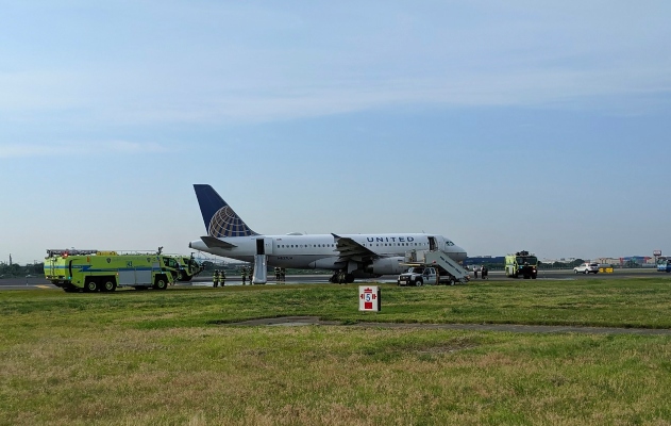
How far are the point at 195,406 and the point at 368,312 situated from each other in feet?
50.7

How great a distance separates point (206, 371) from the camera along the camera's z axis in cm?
1324

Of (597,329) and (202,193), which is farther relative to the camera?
(202,193)

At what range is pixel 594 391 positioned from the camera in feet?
34.2

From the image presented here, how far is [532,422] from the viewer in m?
8.70

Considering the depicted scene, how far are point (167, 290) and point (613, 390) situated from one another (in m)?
41.5

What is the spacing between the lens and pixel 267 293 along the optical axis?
40031 mm

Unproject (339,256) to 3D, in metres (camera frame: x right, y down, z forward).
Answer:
(0.34, 3.45, 58.50)

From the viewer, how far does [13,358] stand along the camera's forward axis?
1547 cm

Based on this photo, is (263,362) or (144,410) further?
(263,362)

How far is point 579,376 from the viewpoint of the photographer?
11.6 metres

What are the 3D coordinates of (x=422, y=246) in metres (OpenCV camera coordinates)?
(7.35, 2.82, 61.56)

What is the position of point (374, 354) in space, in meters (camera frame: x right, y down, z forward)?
(0.80, 2.87, 14.89)

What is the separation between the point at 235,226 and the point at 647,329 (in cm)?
4567

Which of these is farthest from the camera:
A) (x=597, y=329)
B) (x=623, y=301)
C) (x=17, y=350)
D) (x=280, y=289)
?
(x=280, y=289)

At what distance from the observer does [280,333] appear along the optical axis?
19.1m

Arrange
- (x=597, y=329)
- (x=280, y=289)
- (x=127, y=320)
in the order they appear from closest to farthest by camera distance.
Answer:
(x=597, y=329)
(x=127, y=320)
(x=280, y=289)

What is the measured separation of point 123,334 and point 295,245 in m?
40.9

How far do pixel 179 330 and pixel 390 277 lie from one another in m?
56.0

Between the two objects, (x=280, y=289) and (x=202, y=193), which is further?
(x=202, y=193)

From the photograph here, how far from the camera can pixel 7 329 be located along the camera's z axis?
2219cm

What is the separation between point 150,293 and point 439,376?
3523 centimetres

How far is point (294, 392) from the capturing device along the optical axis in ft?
36.1
